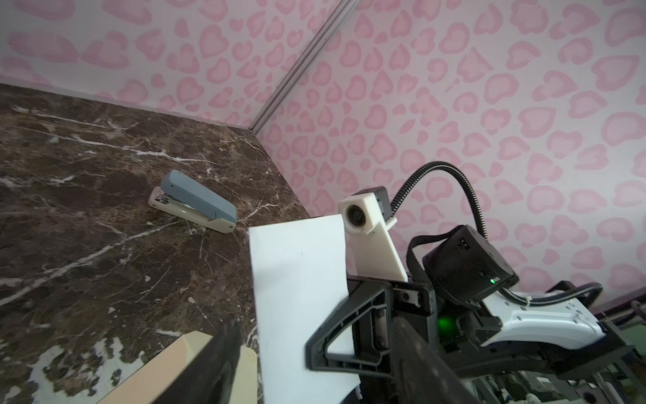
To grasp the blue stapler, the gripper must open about 7 cm.
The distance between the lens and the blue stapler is 39 cm.
